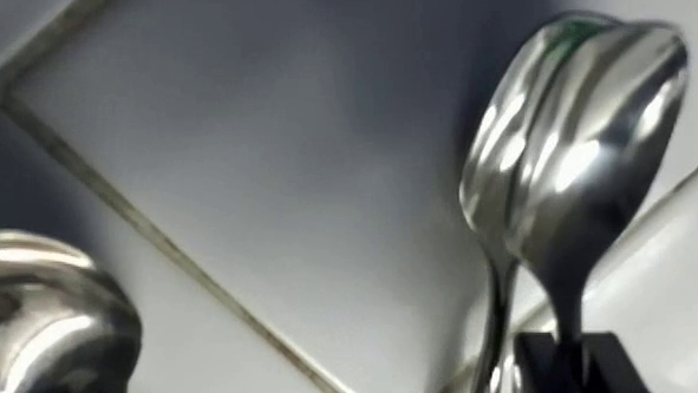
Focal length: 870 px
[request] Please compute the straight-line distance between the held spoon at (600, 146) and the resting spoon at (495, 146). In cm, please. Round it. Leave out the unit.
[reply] 2
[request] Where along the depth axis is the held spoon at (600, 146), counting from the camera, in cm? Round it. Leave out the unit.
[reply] 15
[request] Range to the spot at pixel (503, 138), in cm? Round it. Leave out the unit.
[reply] 15
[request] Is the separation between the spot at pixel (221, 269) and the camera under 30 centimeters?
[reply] yes
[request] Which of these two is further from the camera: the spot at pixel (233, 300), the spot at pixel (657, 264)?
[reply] spot at pixel (657, 264)
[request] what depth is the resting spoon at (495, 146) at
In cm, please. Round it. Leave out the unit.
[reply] 15
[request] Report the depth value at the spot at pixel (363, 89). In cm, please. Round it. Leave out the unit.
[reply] 16
